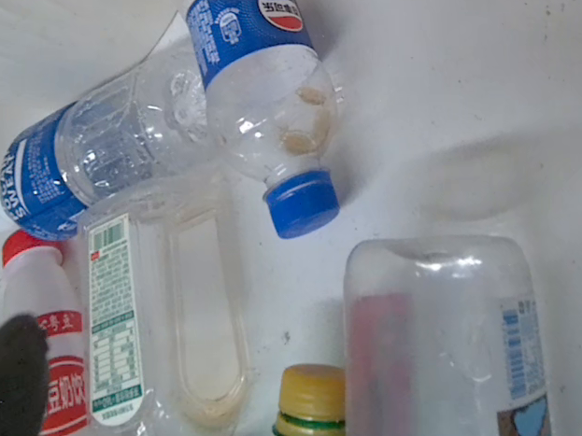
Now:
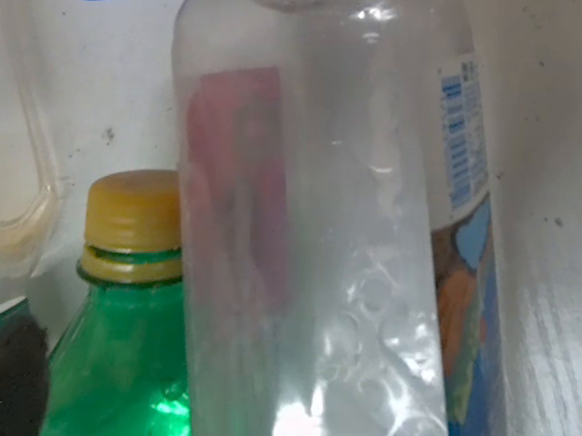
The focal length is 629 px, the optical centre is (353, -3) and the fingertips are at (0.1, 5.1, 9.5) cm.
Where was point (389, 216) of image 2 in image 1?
[473, 402]
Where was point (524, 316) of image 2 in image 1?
out of view
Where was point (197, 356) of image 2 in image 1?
out of view
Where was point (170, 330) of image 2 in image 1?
out of view
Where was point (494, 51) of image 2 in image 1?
[546, 294]
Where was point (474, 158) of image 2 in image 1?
[529, 367]
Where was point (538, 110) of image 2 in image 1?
out of view
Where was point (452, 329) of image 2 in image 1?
out of view
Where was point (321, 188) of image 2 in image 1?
[432, 381]
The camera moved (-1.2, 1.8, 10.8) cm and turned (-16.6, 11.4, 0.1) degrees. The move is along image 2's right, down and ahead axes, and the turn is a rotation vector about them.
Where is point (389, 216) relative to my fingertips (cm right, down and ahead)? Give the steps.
Match in image 1: (473, 402)
Lens distortion: small
Corrected for the turn = (473, 402) rotated by (16.6, -11.4, -0.1) degrees = (339, 175)
Shift in x = 339 − 389 = -50 px
Pixels from centre = 339 − 353 = -14 px
Depth = (focal length × move right − pixels from centre × move ahead) ÷ shift = (629 × (-1.2) − (-14) × 10.8) ÷ (-50) = (-754.8 − (-151.2)) ÷ (-50) = -603.6 ÷ (-50) = 12.1 cm
Right of the camera ≈ 0.7 cm
Down from the camera ≈ 3.9 cm
From the fingertips = (right, down, depth) − fingertips = (0.7, 3.9, 12.1) − (0.1, 5.1, 9.5) = (0.6, -1.2, 2.6) cm
Would the fingertips close on that exact spot? no
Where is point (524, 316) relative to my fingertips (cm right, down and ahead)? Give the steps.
Match in image 1: out of view, so can't triangulate
Depth by eye ≈ 16.7 cm
Right of the camera ≈ 4.5 cm
Down from the camera ≈ 7.9 cm
From the fingertips = (right, down, depth) − fingertips = (4.5, 7.9, 16.7) − (0.1, 5.1, 9.5) = (4.4, 2.8, 7.2) cm
Would the fingertips close on that exact spot? no
